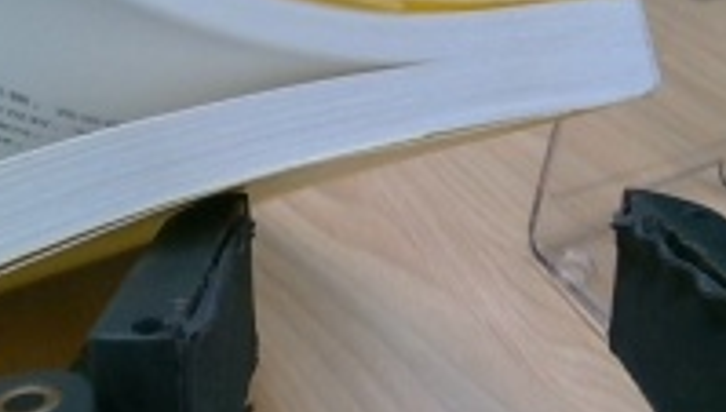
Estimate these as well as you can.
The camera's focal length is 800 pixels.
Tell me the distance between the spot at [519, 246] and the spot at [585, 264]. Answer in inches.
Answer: Roughly 1 inch.
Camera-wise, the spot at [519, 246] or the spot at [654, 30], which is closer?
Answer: The spot at [654, 30].
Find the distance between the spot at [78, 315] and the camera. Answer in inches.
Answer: Roughly 10 inches.
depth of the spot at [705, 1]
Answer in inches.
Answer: Roughly 10 inches.
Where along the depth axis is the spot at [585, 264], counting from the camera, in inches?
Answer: Roughly 11 inches.
